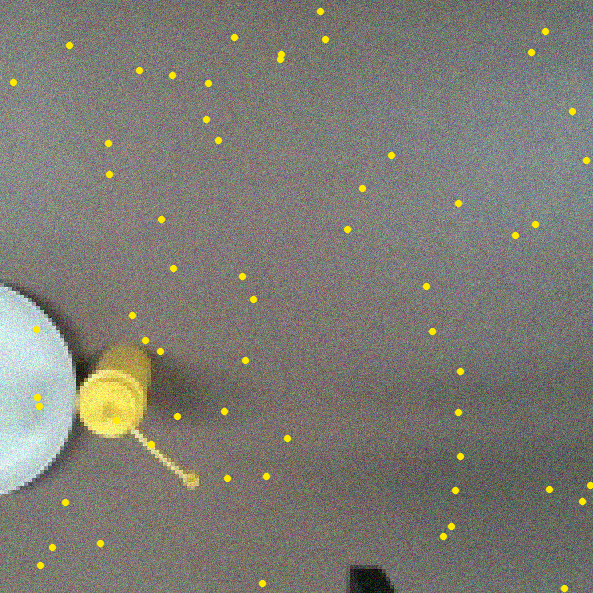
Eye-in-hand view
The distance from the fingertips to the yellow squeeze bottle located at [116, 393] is 28.9 cm.
